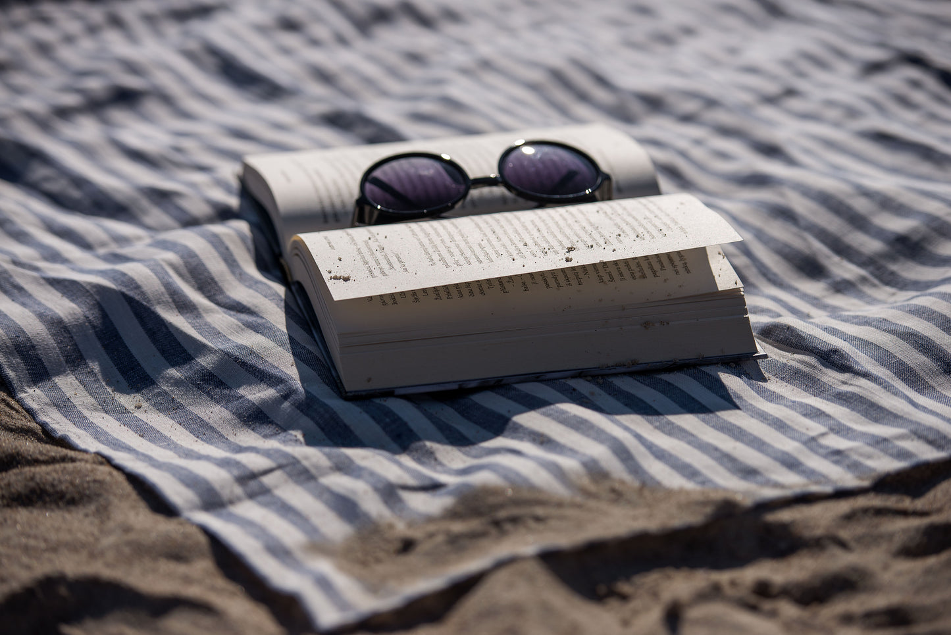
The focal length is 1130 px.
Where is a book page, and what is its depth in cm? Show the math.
Position in the image: (511, 243)
Edge pixels: (316, 262), (724, 220)
Apparent span = √((724 − 316)² + (262 − 220)²) = 410 px
Real span ≈ 20.0 cm
Depth = focal length × real span / apparent span = 1130 × 20.0 / 410 = 55.1 cm
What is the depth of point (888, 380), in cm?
54.7
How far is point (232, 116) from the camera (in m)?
0.828
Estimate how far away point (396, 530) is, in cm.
46.6
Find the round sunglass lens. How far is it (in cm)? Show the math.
Position in the image: (414, 184)
Edge pixels: (363, 186), (468, 181)
Apparent span = √((468 − 363)² + (186 − 181)²) = 105 px
Real span ≈ 5.8 cm
Depth = focal length × real span / apparent span = 1130 × 5.8 / 105 = 62.4 cm
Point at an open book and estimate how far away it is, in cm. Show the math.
Position in the image: (501, 273)
Edge pixels: (277, 246), (741, 288)
Apparent span = √((741 − 277)² + (288 − 246)²) = 466 px
Real span ≈ 22.7 cm
Depth = focal length × real span / apparent span = 1130 × 22.7 / 466 = 55.0 cm
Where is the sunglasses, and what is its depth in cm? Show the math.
Position in the image: (452, 181)
Edge pixels: (360, 193), (606, 174)
Apparent span = √((606 − 360)² + (193 − 174)²) = 247 px
Real span ≈ 13.9 cm
Depth = focal length × real span / apparent span = 1130 × 13.9 / 247 = 63.6 cm
